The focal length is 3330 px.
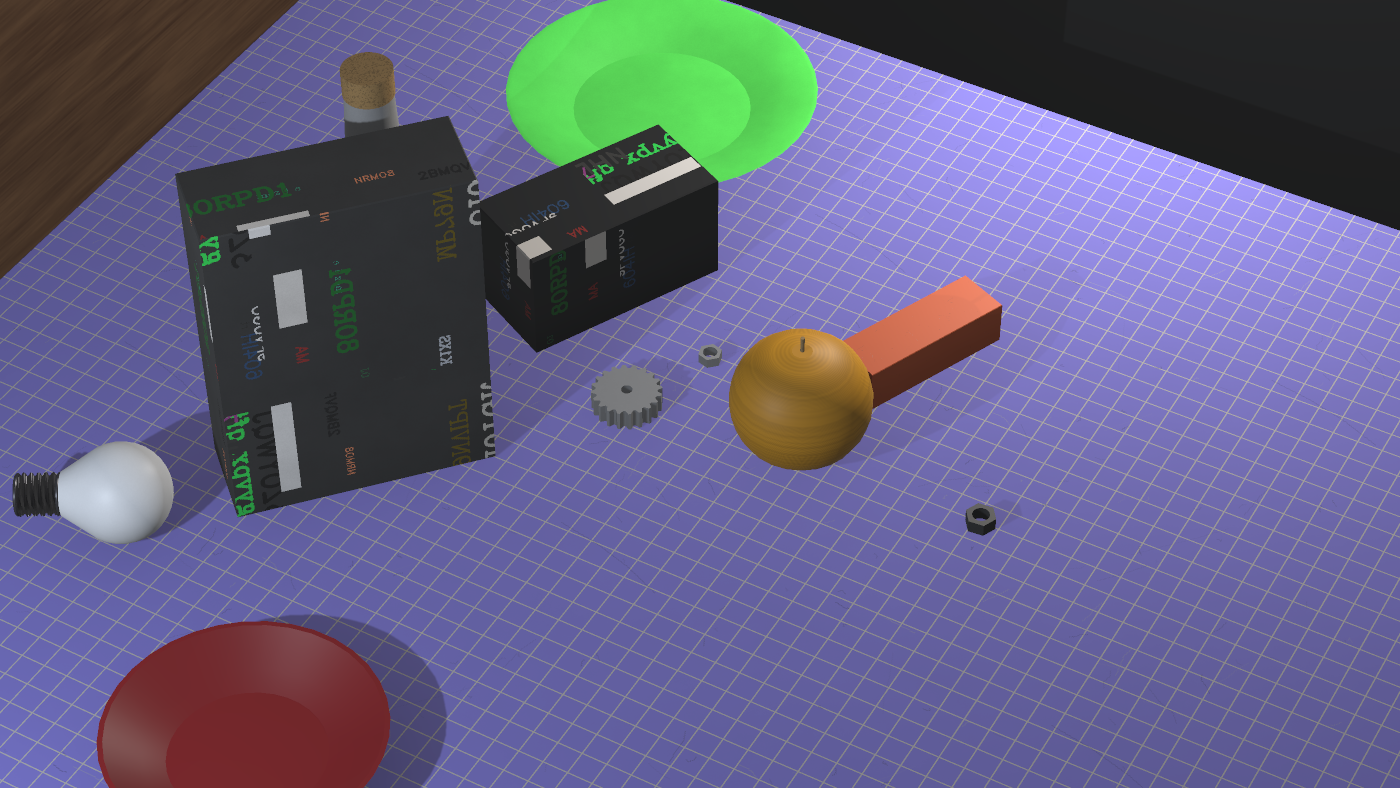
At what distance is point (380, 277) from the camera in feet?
6.039

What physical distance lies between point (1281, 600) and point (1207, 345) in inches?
8.32

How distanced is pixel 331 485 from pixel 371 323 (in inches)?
4.83

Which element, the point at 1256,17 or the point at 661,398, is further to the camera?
the point at 1256,17

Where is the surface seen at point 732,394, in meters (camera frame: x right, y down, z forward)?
(0.019, 0.000, 1.932)

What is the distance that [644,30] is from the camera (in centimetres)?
224.1

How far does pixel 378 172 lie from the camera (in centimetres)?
182.1

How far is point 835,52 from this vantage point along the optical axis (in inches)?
88.23

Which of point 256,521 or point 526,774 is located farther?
point 256,521

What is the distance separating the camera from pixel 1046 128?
2183mm

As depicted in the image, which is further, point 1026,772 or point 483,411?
point 483,411

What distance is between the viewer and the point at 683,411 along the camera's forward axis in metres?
1.992

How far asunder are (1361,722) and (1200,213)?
16.75 inches

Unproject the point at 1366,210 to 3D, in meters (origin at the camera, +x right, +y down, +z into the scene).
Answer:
(0.455, -0.125, 2.274)

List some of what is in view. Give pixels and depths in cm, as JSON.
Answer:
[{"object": "gear", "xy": [626, 397], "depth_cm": 198.3}, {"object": "nut", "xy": [710, 351], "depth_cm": 202.5}]

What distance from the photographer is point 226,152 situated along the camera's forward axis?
7.108 feet

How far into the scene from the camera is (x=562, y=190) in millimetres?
2024

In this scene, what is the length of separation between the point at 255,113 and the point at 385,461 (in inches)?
14.13
